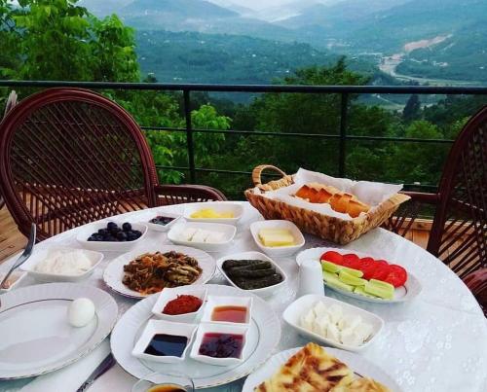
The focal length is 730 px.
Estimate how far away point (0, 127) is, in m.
1.639
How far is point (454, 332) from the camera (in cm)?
112.3
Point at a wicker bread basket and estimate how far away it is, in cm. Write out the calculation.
Position in the image: (318, 219)
Endpoints: (245, 196), (382, 223)
Size in the image = sqrt((382 - 245)^2 + (223 - 196)^2) = 140 px
Real size: about 26.8 cm
Depth = focal length * real size / size in the image = 730 * 26.8 / 140 = 139.7 cm
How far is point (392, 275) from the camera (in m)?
1.222
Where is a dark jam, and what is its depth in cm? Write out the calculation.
Position in the image: (221, 345)
Endpoints: (200, 345), (243, 345)
Size in the image = 243 - 200 = 43 px
Real size: about 6.2 cm
Depth = focal length * real size / size in the image = 730 * 6.2 / 43 = 105.3 cm
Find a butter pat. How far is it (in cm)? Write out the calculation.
Position in the image: (276, 237)
Endpoints: (259, 235), (294, 240)
Size in the image = sqrt((294 - 259)^2 + (240 - 235)^2) = 35 px
Real size: about 6.7 cm
Depth = focal length * real size / size in the image = 730 * 6.7 / 35 = 139.7 cm
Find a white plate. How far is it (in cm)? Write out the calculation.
Position in the image: (198, 370)
Endpoints: (112, 346), (280, 337)
Size in the image = sqrt((280 - 112)^2 + (346 - 337)^2) = 168 px
Real size: about 24.9 cm
Depth = focal length * real size / size in the image = 730 * 24.9 / 168 = 108.2 cm
